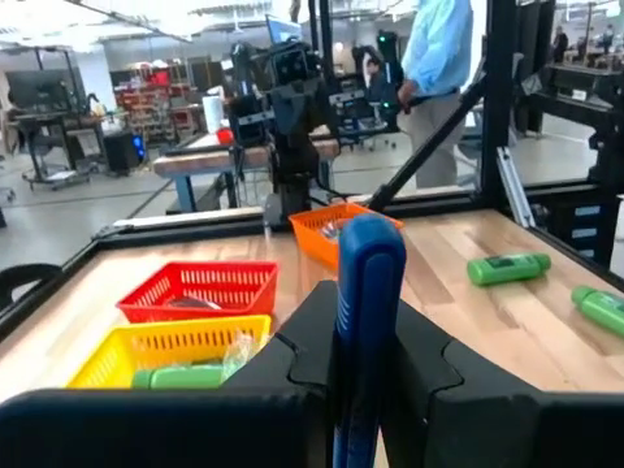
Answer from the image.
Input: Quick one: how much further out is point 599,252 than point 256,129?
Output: Roughly 26.8 cm
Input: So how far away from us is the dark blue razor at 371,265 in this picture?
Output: Roughly 7.1 cm
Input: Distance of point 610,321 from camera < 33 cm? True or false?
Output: False
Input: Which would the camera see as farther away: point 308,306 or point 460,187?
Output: Point 460,187
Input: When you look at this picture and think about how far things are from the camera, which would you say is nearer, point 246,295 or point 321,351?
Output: Point 321,351
